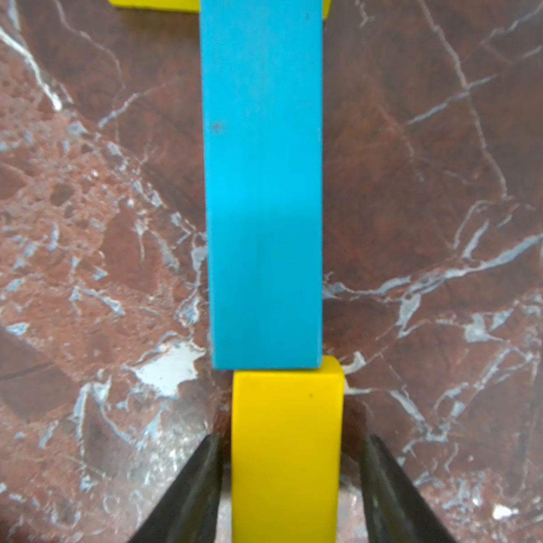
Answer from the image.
Q1. which direction should the robot hand go, and how much, to face the yellow neck block @ 287,403 straight on
A1. Adjust 0.2 centimetres left and 2.1 centimetres up.

Q2. Quick one: gripper-relative move to the teal neck block @ 263,188, all three components?
A2. About 0.8 centimetres left, 7.1 centimetres up and 1.4 centimetres forward.

